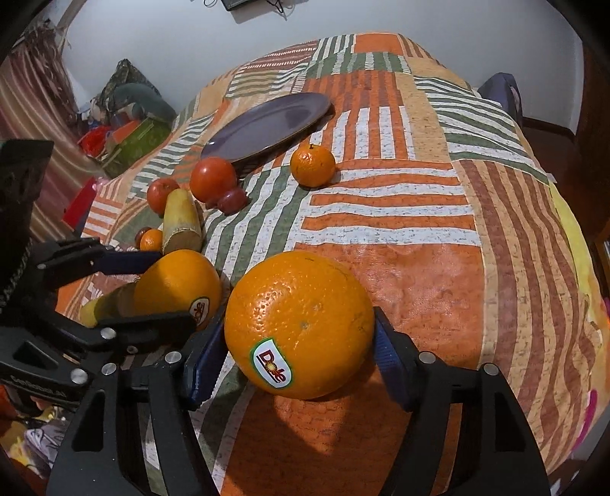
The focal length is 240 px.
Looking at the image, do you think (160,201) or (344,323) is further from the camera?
(160,201)

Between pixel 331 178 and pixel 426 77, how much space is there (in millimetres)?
339

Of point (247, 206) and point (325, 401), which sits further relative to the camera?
point (247, 206)

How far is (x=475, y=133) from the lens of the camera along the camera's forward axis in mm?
167

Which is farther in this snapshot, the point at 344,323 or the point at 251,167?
the point at 251,167

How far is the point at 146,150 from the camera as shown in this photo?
123.2 centimetres

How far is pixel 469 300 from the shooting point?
0.096 m

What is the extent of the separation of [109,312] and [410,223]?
22.8 cm

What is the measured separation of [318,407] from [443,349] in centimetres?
6.8

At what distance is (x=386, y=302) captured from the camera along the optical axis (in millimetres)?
116

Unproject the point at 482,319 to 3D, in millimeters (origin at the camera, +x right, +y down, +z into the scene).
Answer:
(94, 34, 89)

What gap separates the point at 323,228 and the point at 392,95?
0.232 metres

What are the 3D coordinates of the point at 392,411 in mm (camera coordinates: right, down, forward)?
(45, 76, 87)

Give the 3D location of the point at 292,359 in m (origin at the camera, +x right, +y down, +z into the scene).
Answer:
(-0.002, 0.037, 0.077)

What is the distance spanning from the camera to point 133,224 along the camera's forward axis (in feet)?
0.963

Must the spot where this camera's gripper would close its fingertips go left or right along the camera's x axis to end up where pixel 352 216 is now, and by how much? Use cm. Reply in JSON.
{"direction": "right", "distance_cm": 3.4}

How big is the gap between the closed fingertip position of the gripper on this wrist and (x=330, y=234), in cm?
5.4

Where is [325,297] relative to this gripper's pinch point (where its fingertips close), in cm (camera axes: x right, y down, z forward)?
(0.9, -2.1, -4.5)

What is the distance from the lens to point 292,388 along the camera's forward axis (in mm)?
80

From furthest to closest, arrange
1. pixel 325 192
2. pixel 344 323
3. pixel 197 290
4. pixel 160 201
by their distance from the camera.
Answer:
pixel 160 201, pixel 325 192, pixel 197 290, pixel 344 323

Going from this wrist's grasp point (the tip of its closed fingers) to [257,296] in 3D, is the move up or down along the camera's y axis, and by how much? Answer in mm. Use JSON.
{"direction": "up", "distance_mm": 20}

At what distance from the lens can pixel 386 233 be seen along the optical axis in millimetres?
133

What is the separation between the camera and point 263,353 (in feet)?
0.255

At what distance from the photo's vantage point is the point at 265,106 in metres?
0.333

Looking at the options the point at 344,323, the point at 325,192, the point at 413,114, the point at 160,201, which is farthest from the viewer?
the point at 160,201

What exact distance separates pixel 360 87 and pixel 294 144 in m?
0.203

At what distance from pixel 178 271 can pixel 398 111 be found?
26.3 centimetres
